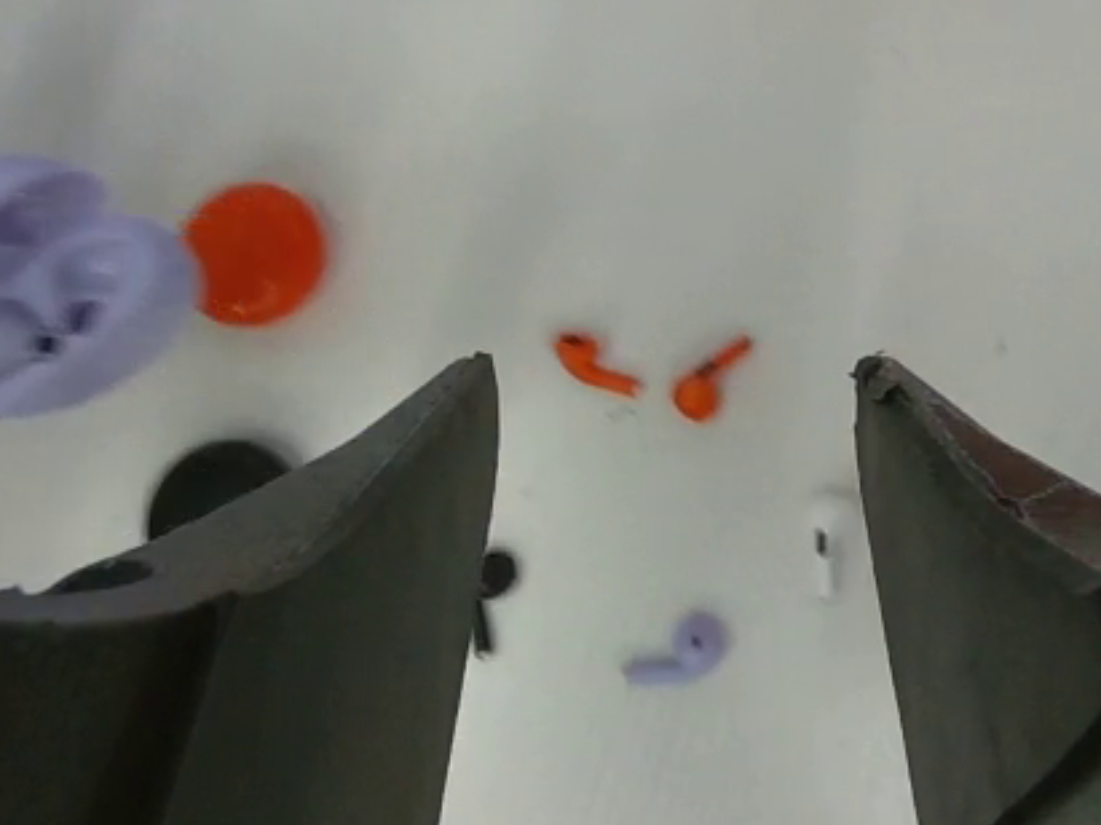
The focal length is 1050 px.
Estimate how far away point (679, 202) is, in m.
0.357
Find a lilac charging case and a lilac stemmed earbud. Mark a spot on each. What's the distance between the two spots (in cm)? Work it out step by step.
Lilac charging case: pixel (54, 295), depth ~ 19.0 cm
Lilac stemmed earbud: pixel (697, 644), depth ~ 32.3 cm
Difference in the image plane ~ 16.4 cm
Depth difference = 32.3 - 19.0 = 13.3 cm
Total distance = sqrt(difference in the image plane**2 + depth difference**2) = sqrt(16.4**2 + 13.3**2) = 21.1 cm
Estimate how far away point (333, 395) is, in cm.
34.6
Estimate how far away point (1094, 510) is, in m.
0.091
